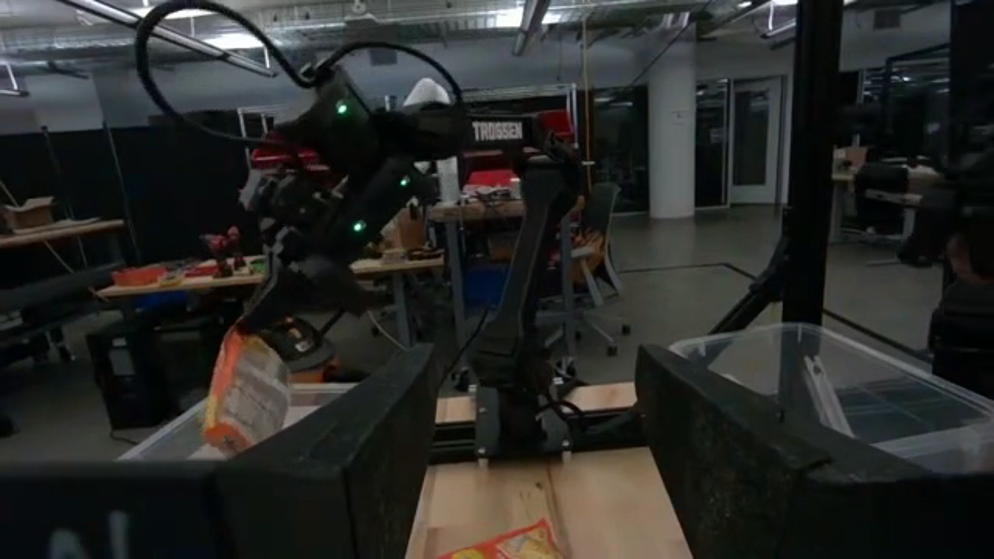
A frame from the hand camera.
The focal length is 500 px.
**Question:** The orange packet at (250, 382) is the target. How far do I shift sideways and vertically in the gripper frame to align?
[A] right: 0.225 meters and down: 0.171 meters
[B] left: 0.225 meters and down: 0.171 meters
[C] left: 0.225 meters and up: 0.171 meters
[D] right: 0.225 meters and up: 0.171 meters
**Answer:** B

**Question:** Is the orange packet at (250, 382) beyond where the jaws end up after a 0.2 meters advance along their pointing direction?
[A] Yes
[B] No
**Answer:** A

